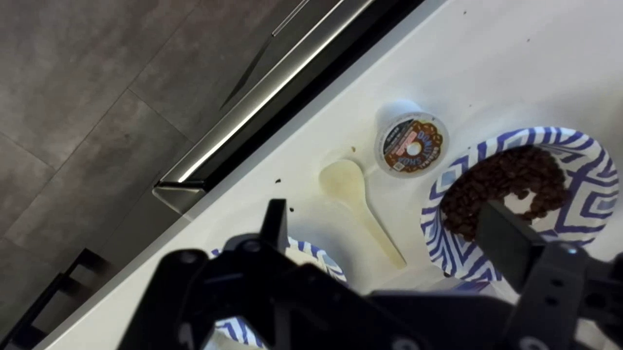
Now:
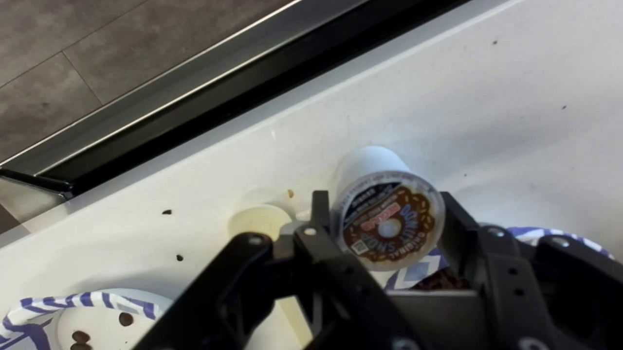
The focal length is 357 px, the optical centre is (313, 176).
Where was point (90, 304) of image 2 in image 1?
hidden
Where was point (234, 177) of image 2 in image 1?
[314, 147]
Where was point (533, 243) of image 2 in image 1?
[521, 139]
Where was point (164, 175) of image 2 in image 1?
[271, 157]
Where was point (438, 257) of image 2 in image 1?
[460, 165]
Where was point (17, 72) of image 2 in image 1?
[100, 115]
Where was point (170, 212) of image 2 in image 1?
[280, 180]
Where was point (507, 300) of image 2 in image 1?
on the gripper
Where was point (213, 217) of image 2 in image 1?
[307, 177]
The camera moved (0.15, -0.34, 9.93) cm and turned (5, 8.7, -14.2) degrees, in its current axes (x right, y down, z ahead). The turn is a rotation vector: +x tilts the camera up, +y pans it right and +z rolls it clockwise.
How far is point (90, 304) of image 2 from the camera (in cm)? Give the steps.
Same point in image 1: hidden, so can't triangulate
Depth ≈ 18.2 cm
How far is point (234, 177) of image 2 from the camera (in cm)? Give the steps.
Same point in image 1: (314, 147)
Lens distortion: small
Corrected for the turn = (314, 147) rotated by (-5, -8.7, 14.2) degrees = (263, 172)
Disparity in x = 263 - 234 = 29 px
Pixels from centre = 263 - 313 = -50 px
Depth = (focal length · move right - pixels from centre · move ahead) / disparity = (357 · 0.15 - (-50) · 9.93) / 29 = (53.55 - (-496.5)) / 29 = 550.05 / 29 = 19.0 cm
